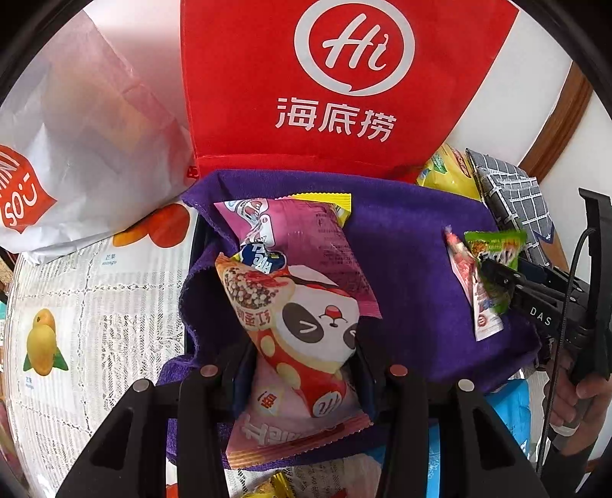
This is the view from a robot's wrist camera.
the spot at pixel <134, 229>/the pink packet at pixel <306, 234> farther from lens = The spot at pixel <134, 229>.
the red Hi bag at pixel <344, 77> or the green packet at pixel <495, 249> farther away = The green packet.
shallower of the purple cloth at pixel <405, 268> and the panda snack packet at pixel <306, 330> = The panda snack packet.
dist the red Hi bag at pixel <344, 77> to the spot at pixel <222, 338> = 0.19 m.
